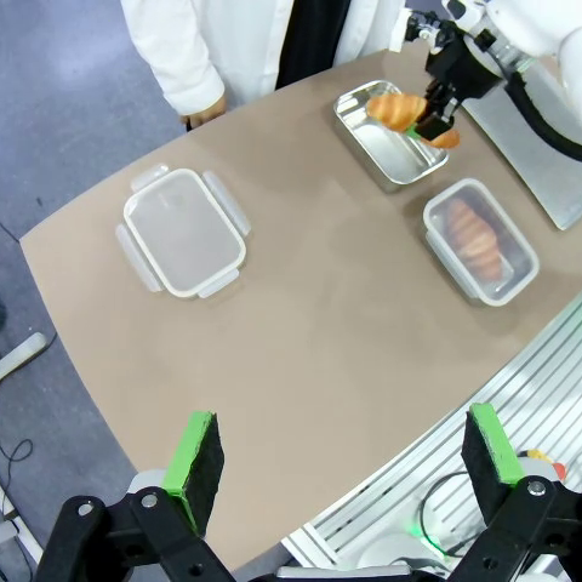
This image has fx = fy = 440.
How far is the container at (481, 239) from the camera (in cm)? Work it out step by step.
True size ≈ 19.5 cm
Edge pixels: (439, 193), (515, 294)
Size in pixels = √((515 − 439)² + (294 − 193)²) = 126 px
Distance = focal length × true size / size in pixels = 440 × 19.5 / 126 = 68.1 cm
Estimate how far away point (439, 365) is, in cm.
64.4
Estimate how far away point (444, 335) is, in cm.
65.8
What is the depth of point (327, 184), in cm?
67.7
